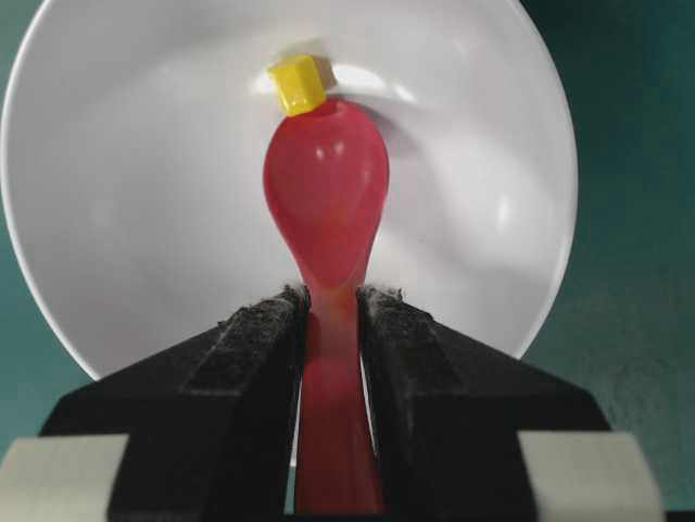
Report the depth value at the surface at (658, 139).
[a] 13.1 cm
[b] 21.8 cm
[b] 21.8 cm
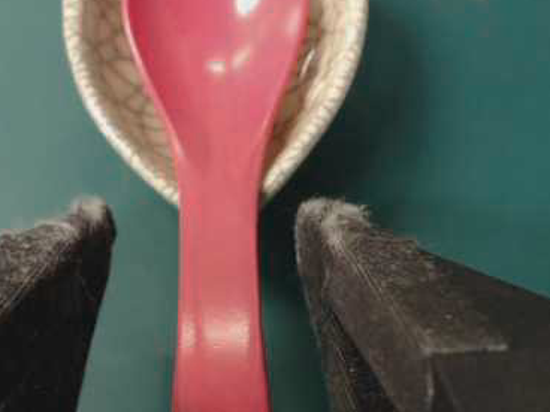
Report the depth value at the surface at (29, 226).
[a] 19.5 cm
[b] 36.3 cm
[a] 19.5 cm
